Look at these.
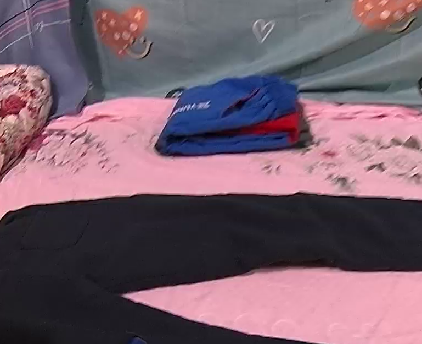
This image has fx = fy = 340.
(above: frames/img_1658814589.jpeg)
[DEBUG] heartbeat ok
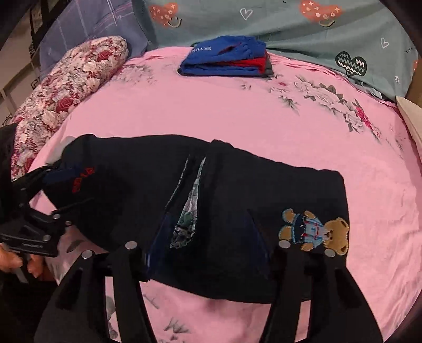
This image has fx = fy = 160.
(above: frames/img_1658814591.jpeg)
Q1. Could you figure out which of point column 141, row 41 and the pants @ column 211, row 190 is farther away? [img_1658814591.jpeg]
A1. Point column 141, row 41 is the more distant one.

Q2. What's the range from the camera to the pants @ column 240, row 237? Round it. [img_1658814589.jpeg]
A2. Around 34 cm.

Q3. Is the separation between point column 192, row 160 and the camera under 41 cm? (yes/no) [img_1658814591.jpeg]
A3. yes

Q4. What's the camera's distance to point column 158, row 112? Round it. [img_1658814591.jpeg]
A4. Close to 30 cm.

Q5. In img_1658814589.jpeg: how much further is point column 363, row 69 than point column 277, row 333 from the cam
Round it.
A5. Point column 363, row 69 sits 40 cm further back.

